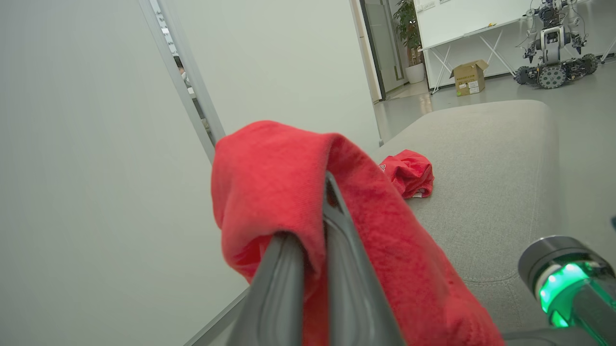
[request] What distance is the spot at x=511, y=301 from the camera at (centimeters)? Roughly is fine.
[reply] 32 centimeters
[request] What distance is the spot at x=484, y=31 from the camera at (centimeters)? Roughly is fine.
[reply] 286 centimeters
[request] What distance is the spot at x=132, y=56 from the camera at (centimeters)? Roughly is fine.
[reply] 60 centimeters
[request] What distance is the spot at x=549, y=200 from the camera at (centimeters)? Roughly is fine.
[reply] 44 centimeters
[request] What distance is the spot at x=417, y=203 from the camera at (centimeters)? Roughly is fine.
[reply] 50 centimeters
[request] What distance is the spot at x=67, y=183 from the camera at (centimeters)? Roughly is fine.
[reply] 52 centimeters
